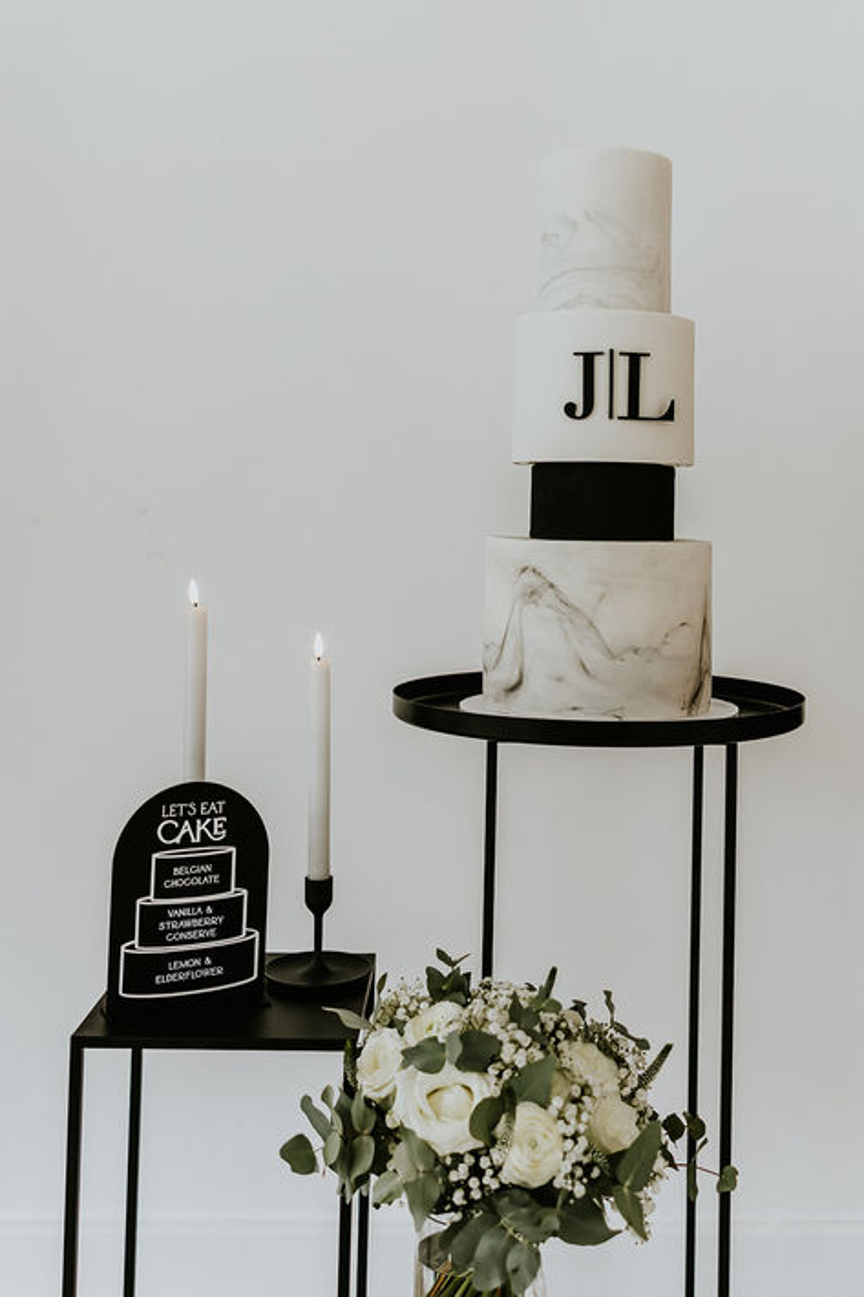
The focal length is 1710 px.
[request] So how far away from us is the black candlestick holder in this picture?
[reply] 1.94 metres
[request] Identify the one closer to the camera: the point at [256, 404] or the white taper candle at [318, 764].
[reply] the white taper candle at [318, 764]
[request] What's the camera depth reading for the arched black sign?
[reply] 1.82 metres
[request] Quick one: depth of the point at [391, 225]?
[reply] 2.18 metres
